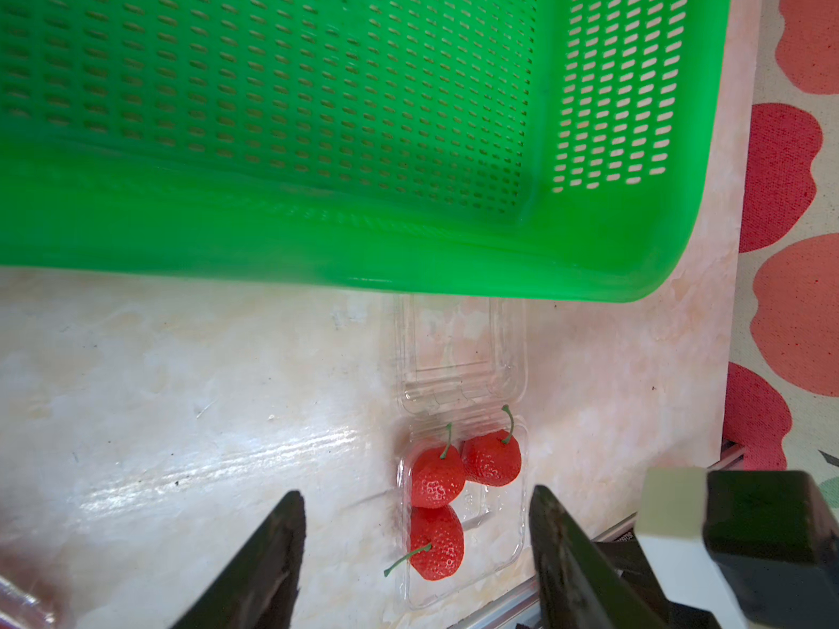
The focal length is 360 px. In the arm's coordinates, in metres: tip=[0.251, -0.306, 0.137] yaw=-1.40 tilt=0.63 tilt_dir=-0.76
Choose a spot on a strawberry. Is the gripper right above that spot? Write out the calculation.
Strawberry: at (438, 474)
Where the gripper would land: (303, 379)
Error right in the picture ≈ 0.071 m
Error up in the picture ≈ -0.060 m
Picture right, in the arm's axes = (cos(yaw), sin(yaw)) = (cos(-1.40), sin(-1.40)) = (0.170, -0.985)
Picture up, in the arm's axes = (-sin(yaw), cos(yaw)) = (0.985, 0.170)
Move = error right * picture right + error up * picture up = 0.071 * (0.170, -0.985) + (-0.060) * (0.985, 0.170) = (-0.047, -0.080) m
Goal = tip + move = (0.251, -0.306) + (-0.047, -0.080) = (0.204, -0.386) m
Length of the move = sqrt((-0.047)^2 + (-0.080)^2) = 0.093 m
Lined up (within 0.02 m)? 0.093 >= 0.02, so no
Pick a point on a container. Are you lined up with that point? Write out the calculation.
Container: at (459, 336)
Where the gripper would land: (303, 379)
Error right in the picture ≈ 0.108 m
Error up in the picture ≈ 0.012 m
Picture right, in the arm's axes = (cos(yaw), sin(yaw)) = (cos(-1.40), sin(-1.40)) = (0.170, -0.985)
Picture up, in the arm's axes = (-sin(yaw), cos(yaw)) = (0.985, 0.170)
Move = error right * picture right + error up * picture up = 0.108 * (0.170, -0.985) + 0.012 * (0.985, 0.170) = (0.030, -0.104) m
Goal = tip + move = (0.251, -0.306) + (0.030, -0.104) = (0.281, -0.410) m
Length of the move = sqrt(0.030^2 + (-0.104)^2) = 0.108 m
Lined up (within 0.02 m)? 0.108 >= 0.02, so no
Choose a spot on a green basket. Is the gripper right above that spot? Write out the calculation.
Green basket: at (434, 140)
Where the gripper would land: (303, 379)
Error right in the picture ≈ 0.082 m
Error up in the picture ≈ 0.129 m
Picture right, in the arm's axes = (cos(yaw), sin(yaw)) = (cos(-1.40), sin(-1.40)) = (0.170, -0.985)
Picture up, in the arm's axes = (-sin(yaw), cos(yaw)) = (0.985, 0.170)
Move = error right * picture right + error up * picture up = 0.082 * (0.170, -0.985) + 0.129 * (0.985, 0.170) = (0.141, -0.059) m
Goal = tip + move = (0.251, -0.306) + (0.141, -0.059) = (0.392, -0.365) m
Length of the move = sqrt(0.141^2 + (-0.059)^2) = 0.153 m
Lined up (within 0.02 m)? 0.153 >= 0.02, so no
